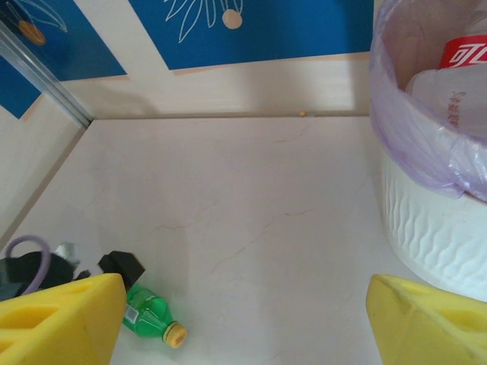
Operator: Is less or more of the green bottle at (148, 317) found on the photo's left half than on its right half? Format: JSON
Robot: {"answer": "more"}
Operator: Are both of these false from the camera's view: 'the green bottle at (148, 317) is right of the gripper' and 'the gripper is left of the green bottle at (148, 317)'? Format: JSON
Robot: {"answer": "yes"}
